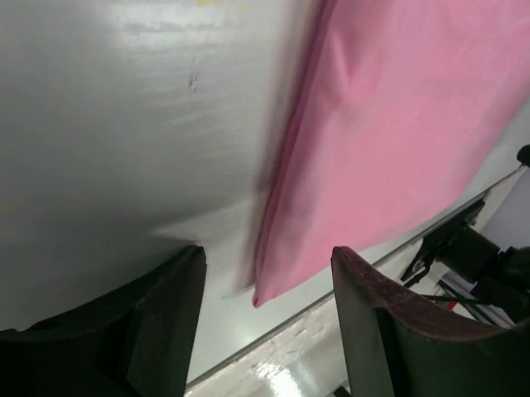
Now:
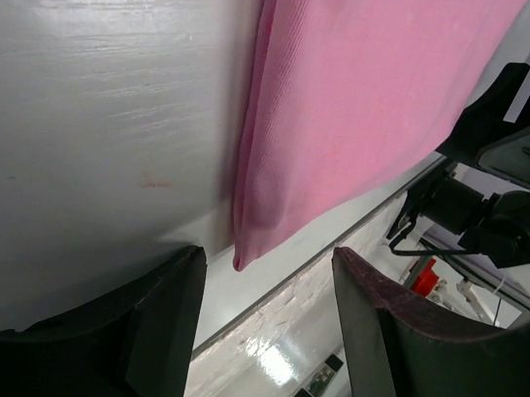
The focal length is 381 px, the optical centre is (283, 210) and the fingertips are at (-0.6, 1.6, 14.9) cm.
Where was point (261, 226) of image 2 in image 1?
[278, 271]
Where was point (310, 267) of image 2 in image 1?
[321, 304]
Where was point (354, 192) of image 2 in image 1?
[364, 245]
